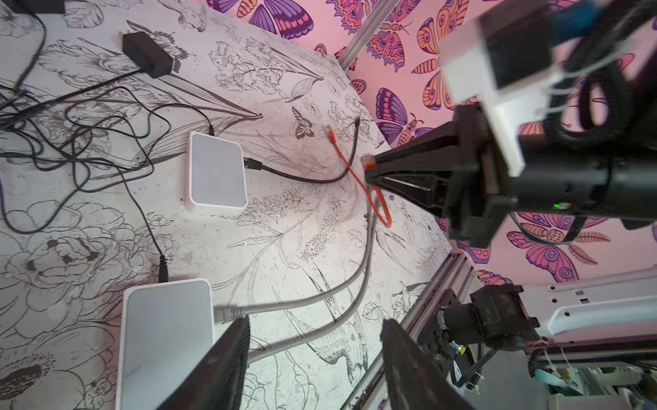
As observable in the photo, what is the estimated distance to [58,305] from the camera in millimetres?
183

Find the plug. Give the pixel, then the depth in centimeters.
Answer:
(369, 161), 22.0 centimeters

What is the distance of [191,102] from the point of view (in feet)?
1.159

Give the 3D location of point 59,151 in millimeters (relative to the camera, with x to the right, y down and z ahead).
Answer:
(-251, -45, 227)

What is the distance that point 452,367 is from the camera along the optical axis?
1.371 ft

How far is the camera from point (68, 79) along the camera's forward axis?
263 millimetres

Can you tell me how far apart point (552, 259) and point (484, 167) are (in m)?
0.638

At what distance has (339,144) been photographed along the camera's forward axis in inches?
22.16

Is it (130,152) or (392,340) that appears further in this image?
(130,152)

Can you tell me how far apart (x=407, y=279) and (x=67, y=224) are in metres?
0.511

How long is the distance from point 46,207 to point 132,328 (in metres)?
0.129

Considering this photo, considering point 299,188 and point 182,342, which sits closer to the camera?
point 182,342

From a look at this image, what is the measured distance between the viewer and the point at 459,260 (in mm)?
658

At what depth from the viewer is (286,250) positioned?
33.4 centimetres

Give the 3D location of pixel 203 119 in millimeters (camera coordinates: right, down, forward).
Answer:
(-169, -116, 352)

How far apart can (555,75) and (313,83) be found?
1.888ft

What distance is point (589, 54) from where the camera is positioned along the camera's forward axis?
11.5 centimetres

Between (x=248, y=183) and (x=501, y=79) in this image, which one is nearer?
(x=501, y=79)
